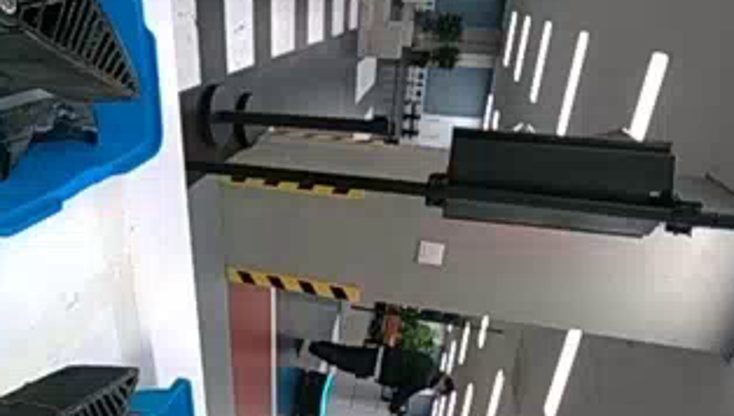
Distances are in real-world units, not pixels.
Prompt: Can you measure point (x=536, y=234) to point (x=576, y=297)?
Response: 41 cm

Prompt: How far away from the viewer does point (x=536, y=234) sit?
Response: 258 cm from the camera.

Prompt: Camera-to-point (x=218, y=136) range?
Response: About 259 cm.

Prompt: Is point (x=351, y=265) farther from the camera than point (x=262, y=309), or is it the other way around?
Response: Point (x=262, y=309) is farther.

Prompt: Point (x=538, y=316) is less than 200 cm from camera, true?
Response: no

